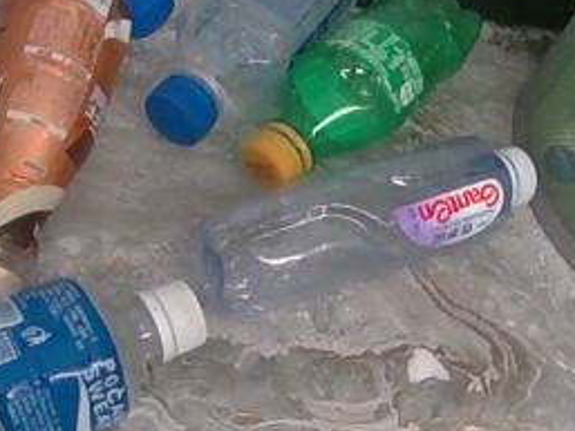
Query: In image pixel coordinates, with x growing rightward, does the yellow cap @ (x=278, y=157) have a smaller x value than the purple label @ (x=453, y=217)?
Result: Yes.
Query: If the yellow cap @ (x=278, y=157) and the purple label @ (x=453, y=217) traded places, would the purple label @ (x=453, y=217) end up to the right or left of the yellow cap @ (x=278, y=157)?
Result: Left.
